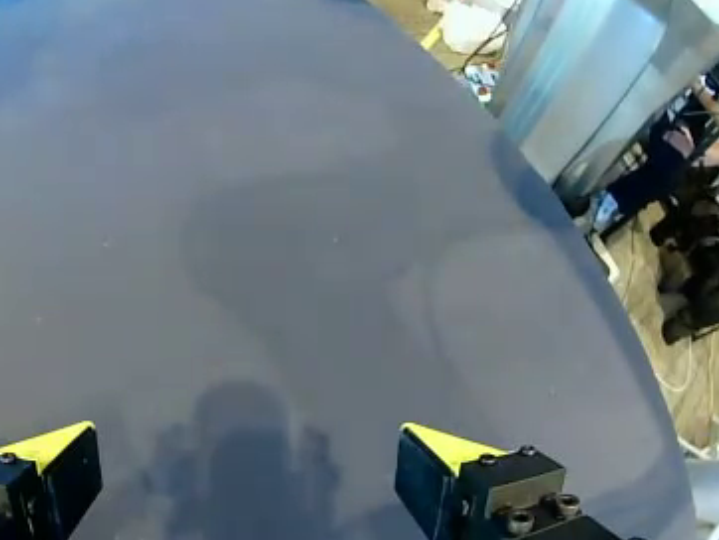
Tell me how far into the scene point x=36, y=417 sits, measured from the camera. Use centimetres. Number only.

23.7

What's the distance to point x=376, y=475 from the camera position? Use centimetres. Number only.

29.1

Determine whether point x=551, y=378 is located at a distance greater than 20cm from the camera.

Yep

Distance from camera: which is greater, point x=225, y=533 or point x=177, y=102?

point x=177, y=102

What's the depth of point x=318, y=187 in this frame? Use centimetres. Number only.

38.4

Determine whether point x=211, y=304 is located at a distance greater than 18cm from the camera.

Yep

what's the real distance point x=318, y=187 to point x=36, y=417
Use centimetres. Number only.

31.7

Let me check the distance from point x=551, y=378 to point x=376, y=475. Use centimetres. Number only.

19.0

